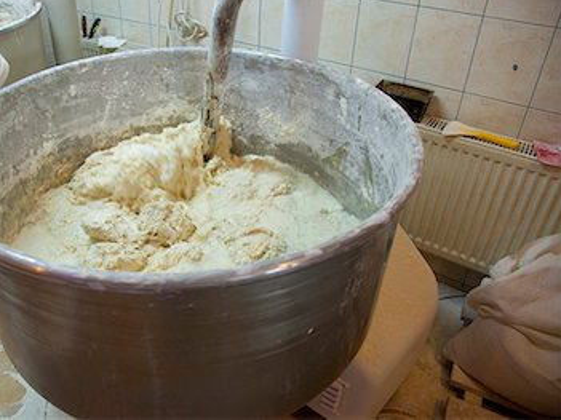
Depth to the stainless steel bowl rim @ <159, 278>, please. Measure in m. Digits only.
0.8
